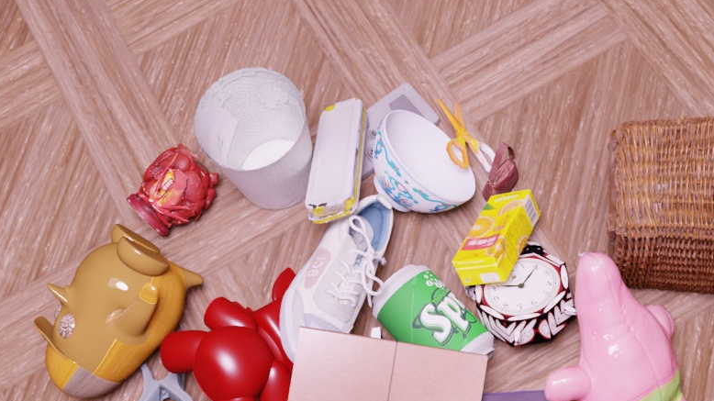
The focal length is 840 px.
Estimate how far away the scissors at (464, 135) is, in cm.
108.9
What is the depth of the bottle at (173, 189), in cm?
109.0
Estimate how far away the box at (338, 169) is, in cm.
104.6
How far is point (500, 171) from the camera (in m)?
1.008
